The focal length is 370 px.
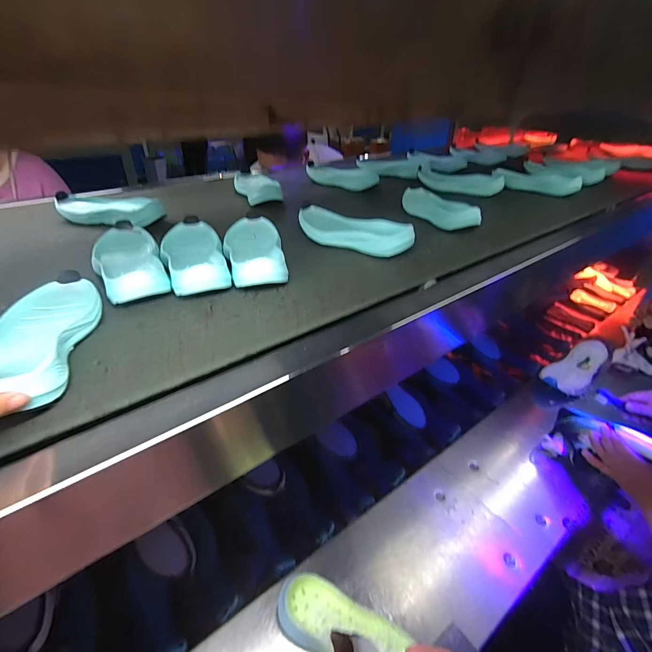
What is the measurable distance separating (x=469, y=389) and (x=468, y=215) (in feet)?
1.740

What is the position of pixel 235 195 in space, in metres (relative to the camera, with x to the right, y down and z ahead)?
(-0.213, -0.307, 0.862)

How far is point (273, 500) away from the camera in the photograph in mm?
712

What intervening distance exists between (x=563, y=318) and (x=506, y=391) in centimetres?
55.5

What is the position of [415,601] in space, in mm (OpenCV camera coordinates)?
(136, 417, 558)

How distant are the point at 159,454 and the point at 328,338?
0.480 meters

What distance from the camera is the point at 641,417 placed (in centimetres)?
74.9

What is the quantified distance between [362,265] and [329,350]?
224mm

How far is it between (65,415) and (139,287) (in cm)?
18.1

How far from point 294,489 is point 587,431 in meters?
0.578

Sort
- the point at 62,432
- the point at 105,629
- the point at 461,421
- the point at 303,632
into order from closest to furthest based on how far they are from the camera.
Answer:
the point at 62,432
the point at 303,632
the point at 105,629
the point at 461,421

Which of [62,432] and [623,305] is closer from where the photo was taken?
[62,432]

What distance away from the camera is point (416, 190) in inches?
32.35

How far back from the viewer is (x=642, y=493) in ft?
2.037

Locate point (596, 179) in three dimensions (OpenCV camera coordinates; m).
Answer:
(0.744, -0.403, 1.012)

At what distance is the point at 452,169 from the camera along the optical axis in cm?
108.4

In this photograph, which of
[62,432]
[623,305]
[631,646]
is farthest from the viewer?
[623,305]

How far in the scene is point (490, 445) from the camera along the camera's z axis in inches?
31.27

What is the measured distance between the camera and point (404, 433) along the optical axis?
34.61 inches

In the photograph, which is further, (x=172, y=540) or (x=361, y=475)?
(x=361, y=475)

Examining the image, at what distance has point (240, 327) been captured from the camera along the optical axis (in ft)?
1.360

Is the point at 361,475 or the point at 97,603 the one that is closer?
the point at 97,603

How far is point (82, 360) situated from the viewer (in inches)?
14.19
